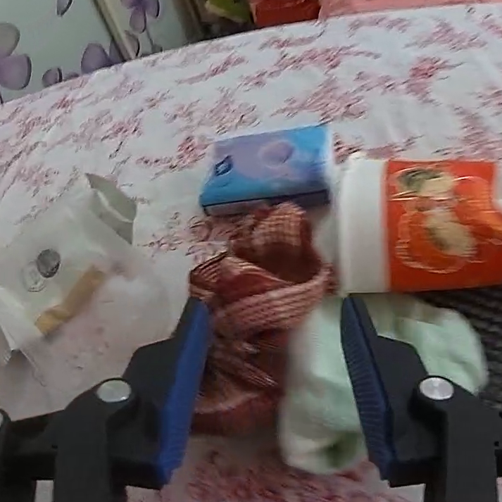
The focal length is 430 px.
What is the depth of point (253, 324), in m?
0.129
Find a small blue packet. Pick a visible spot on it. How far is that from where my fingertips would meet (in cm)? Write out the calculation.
Where the fingertips would meet: at (279, 325), depth ≈ 12.9 cm
Small blue packet: at (276, 167), depth ≈ 23.3 cm
Ahead = object depth − fingertip depth = 23.3 − 12.9 = 10.4 cm
Right of the fingertips ≈ -0.1 cm
Down from the fingertips ≈ -5.7 cm
Total distance = √(ahead² + right² + down²) = √(10.4² + (-0.1)² + (-5.7)²) = 11.9 cm
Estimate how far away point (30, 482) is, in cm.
6.1
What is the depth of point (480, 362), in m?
0.137
